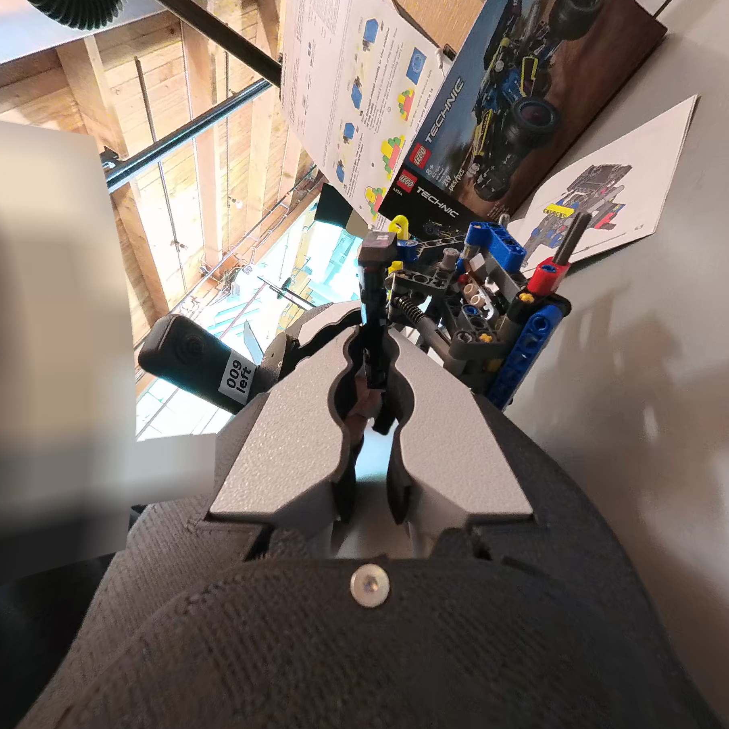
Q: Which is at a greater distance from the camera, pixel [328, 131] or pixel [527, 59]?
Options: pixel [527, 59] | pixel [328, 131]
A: pixel [328, 131]
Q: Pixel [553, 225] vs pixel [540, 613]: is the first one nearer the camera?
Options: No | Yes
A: No
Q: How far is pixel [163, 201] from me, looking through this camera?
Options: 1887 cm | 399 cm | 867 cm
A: 399 cm
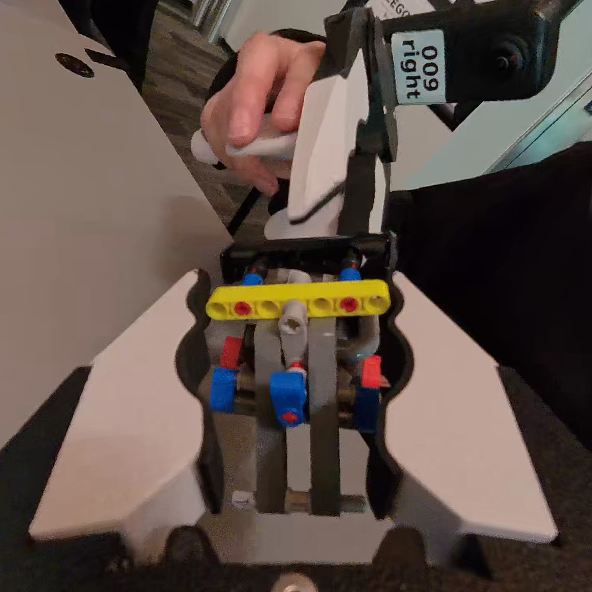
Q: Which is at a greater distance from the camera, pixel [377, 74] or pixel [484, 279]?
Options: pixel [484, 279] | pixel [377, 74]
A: pixel [484, 279]
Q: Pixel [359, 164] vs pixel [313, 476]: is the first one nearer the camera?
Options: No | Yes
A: No
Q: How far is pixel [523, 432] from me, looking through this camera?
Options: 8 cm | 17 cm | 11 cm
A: 8 cm
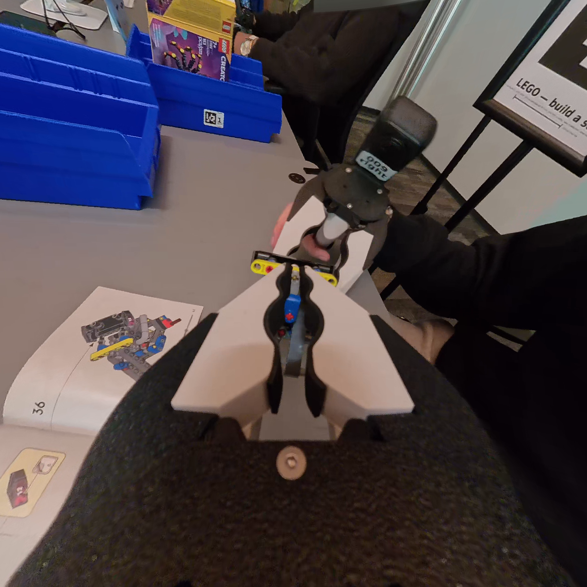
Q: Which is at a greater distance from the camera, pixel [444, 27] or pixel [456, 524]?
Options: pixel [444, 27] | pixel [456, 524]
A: pixel [444, 27]
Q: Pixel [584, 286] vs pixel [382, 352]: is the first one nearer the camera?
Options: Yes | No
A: No
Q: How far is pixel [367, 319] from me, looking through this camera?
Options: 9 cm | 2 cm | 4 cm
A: 9 cm
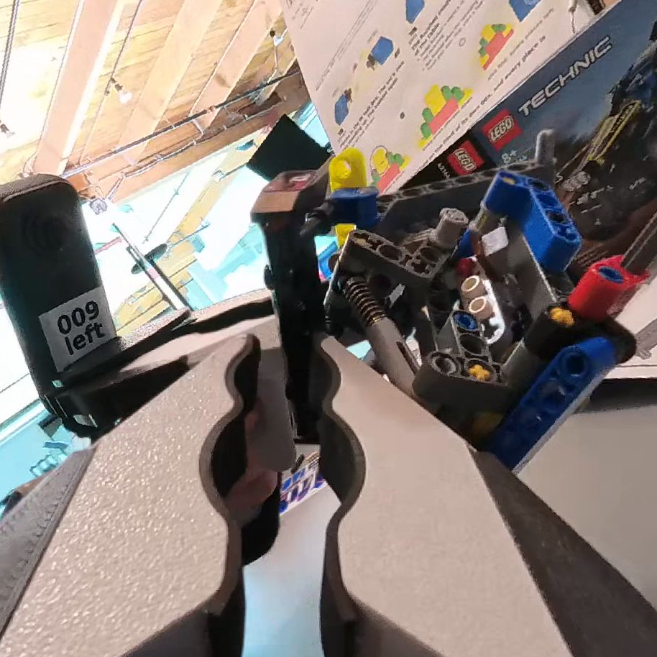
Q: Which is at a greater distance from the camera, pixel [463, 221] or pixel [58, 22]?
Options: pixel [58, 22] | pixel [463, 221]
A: pixel [58, 22]
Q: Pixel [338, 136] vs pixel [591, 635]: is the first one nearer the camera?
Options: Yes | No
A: No
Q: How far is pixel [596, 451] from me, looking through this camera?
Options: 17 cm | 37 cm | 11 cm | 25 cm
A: 25 cm
